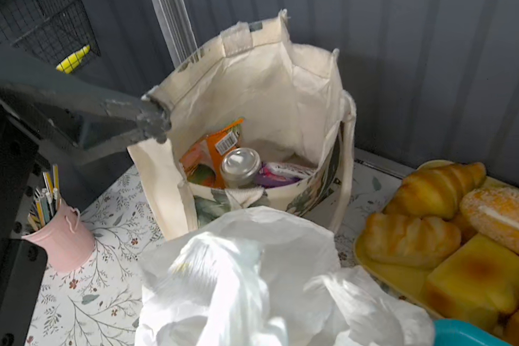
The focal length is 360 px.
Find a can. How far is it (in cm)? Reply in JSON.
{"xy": [239, 167], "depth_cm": 47.3}
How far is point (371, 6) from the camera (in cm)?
47.6
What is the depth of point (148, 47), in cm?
75.9
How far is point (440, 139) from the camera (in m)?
0.533
